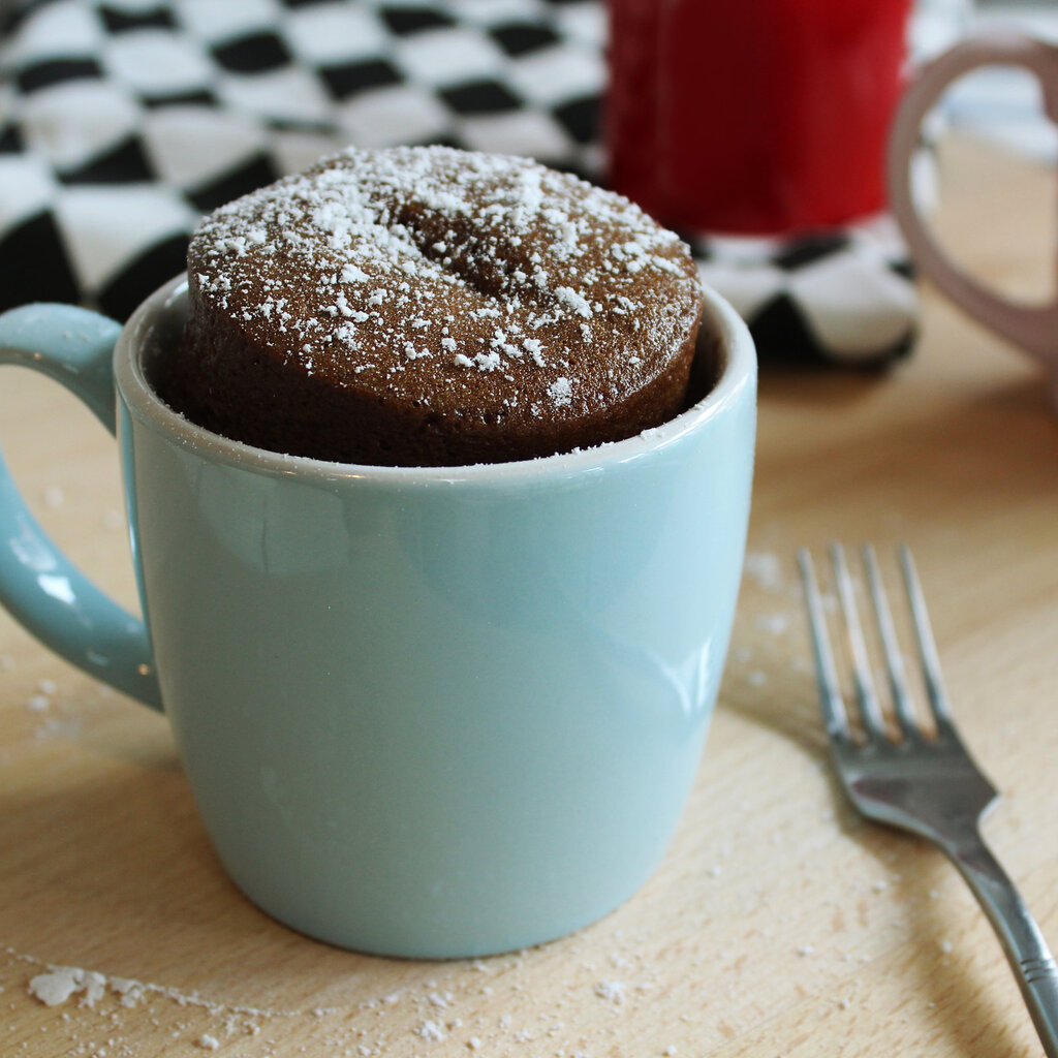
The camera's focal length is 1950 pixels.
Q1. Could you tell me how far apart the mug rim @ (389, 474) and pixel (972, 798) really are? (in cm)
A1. I get 11.8 centimetres.

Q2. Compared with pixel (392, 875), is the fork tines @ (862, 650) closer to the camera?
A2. no

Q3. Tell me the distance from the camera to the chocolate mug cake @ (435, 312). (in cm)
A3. Maybe 25.3 centimetres.

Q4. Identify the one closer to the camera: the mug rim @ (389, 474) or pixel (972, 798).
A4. The mug rim @ (389, 474), it seems.

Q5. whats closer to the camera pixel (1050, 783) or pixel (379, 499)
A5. Pretty sure it's pixel (379, 499).

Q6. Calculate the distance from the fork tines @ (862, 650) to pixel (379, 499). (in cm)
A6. My estimate is 12.6 centimetres.

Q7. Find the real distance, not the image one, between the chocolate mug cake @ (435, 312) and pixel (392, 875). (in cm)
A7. Looks like 7.8 centimetres.

